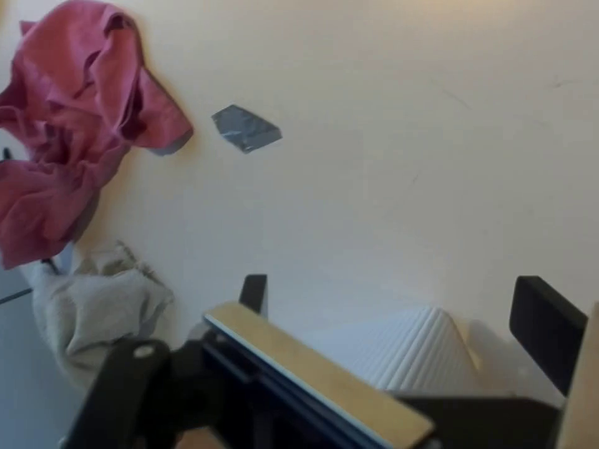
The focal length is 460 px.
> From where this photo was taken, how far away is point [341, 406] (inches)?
3.1 inches or so.
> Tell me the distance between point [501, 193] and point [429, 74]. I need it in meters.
0.101 meters or so.
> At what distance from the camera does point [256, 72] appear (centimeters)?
That's 40.5 centimeters.
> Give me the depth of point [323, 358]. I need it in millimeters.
It's roughly 94 millimeters from the lens.
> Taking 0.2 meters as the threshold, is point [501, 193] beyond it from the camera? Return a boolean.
True
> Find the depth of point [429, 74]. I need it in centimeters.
Roughly 33.4 centimeters.
